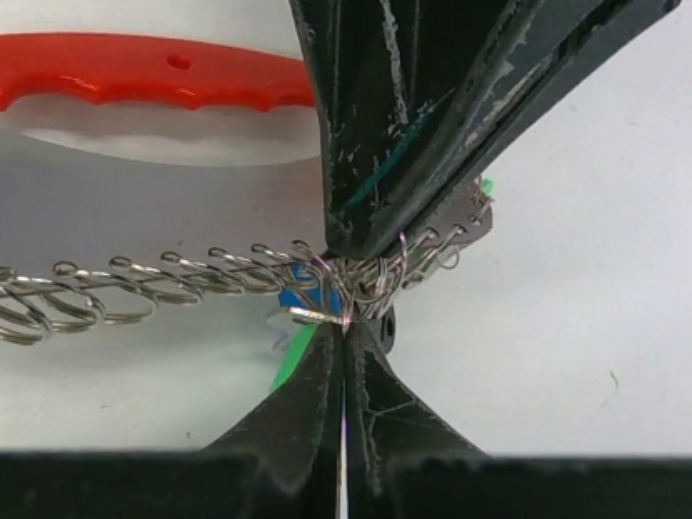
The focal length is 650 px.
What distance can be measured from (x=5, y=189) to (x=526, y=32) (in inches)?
4.24

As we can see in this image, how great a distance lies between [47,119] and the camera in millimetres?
170

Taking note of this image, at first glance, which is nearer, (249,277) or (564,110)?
(249,277)

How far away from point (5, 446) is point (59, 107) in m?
0.09

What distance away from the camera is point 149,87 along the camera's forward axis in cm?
17.5

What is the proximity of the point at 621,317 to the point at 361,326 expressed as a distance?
0.667 feet

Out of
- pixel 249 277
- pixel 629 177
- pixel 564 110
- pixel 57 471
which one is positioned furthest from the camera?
pixel 629 177

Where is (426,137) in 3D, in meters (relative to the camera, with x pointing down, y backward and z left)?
(-0.021, -0.113, -0.014)

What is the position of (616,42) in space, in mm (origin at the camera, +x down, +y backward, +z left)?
(-36, -107, -45)

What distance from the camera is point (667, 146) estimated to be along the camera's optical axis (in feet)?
1.07

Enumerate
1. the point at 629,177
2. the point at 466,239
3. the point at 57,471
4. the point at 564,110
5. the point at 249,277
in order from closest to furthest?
the point at 57,471
the point at 249,277
the point at 466,239
the point at 564,110
the point at 629,177

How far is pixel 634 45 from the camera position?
1.032ft

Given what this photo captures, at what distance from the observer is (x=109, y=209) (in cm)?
14.1

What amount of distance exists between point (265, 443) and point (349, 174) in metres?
0.07

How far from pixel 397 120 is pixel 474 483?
9.2 cm

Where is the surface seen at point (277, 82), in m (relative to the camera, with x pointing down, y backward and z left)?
(-0.053, -0.195, 0.020)

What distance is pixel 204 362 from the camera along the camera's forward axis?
191mm

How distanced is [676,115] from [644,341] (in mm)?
118

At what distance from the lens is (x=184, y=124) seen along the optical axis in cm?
19.1

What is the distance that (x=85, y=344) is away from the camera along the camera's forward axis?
0.17 meters

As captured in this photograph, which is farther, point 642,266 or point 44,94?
point 642,266

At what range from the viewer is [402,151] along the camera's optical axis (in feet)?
0.39

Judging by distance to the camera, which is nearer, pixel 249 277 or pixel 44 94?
pixel 249 277
